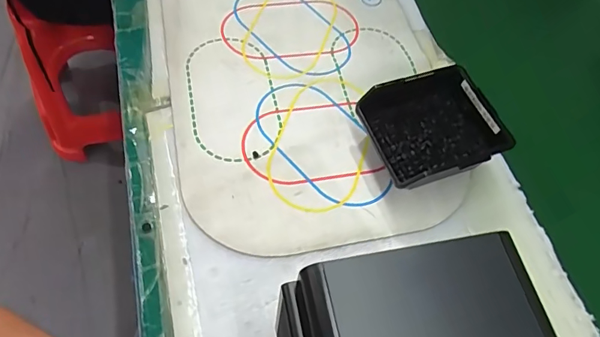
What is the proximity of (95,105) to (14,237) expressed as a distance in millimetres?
487

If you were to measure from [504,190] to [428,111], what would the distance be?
0.124 m

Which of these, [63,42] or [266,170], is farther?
[63,42]

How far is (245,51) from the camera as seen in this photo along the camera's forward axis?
588 mm

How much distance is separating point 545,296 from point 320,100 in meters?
0.325

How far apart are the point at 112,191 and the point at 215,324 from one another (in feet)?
3.353

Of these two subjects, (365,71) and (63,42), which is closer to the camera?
(365,71)

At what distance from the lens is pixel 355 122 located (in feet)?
1.787

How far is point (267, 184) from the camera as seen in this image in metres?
0.487

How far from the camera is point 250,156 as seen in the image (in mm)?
503

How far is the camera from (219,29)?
1.954 ft

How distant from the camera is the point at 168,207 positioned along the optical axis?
465 millimetres

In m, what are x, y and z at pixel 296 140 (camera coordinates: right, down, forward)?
(-0.004, -0.033, 0.523)

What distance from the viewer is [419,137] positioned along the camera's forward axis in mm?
507

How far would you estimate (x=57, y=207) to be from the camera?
4.315 ft

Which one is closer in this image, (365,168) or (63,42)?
(365,168)

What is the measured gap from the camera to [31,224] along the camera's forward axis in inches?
51.84

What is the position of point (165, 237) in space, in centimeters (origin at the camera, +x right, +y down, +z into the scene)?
(-13.6, 7.0, 44.8)

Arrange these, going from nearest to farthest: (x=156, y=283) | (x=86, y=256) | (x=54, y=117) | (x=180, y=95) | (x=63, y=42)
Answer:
(x=156, y=283)
(x=180, y=95)
(x=63, y=42)
(x=54, y=117)
(x=86, y=256)

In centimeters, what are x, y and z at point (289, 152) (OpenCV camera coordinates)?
(-1.2, -1.9, 51.8)

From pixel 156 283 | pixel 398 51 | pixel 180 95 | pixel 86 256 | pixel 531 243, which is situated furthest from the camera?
pixel 86 256

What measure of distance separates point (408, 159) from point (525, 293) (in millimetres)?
242

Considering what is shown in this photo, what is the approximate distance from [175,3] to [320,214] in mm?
376
